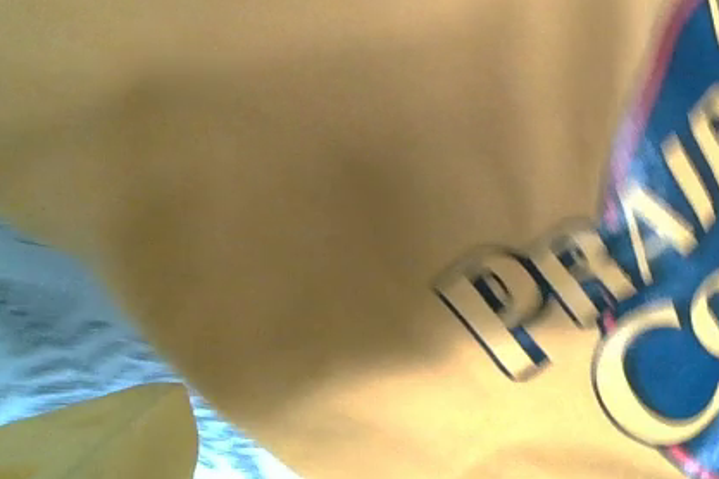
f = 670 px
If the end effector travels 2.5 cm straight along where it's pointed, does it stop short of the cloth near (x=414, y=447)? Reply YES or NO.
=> YES.
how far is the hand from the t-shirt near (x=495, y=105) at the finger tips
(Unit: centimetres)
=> Looks like 8.9 cm.
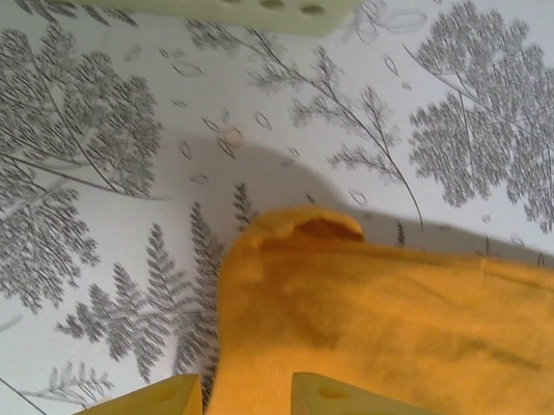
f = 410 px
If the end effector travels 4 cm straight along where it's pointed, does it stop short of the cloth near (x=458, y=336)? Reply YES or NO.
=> YES.
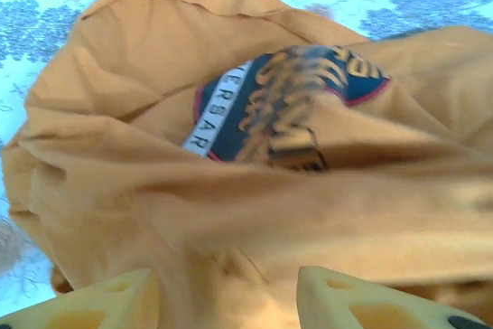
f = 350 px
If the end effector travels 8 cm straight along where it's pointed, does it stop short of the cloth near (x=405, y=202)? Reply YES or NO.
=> NO.
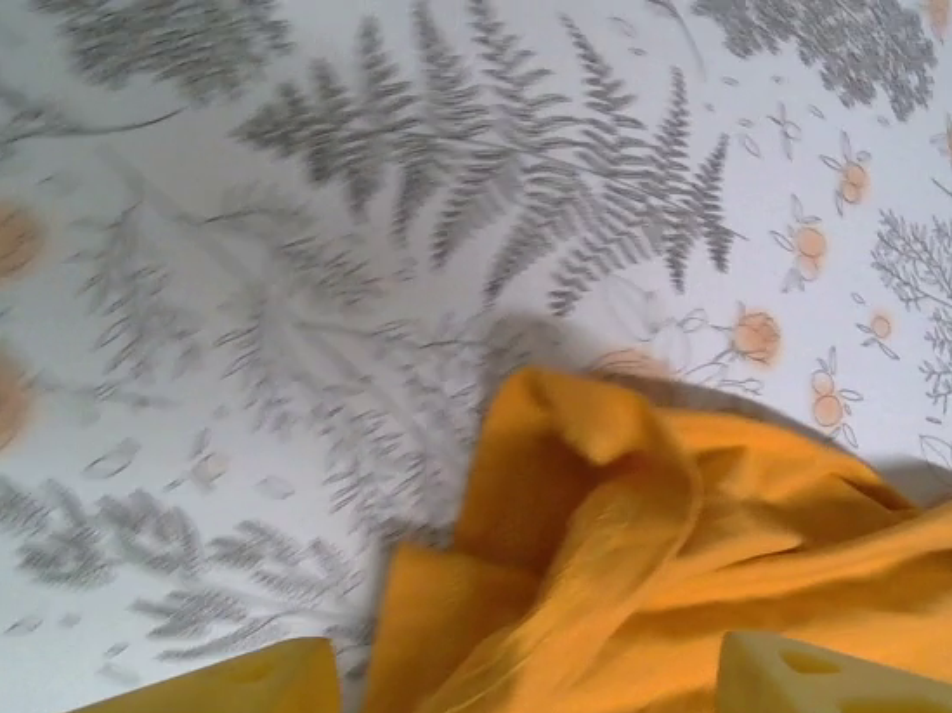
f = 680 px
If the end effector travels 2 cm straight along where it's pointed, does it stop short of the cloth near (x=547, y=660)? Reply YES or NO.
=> YES.
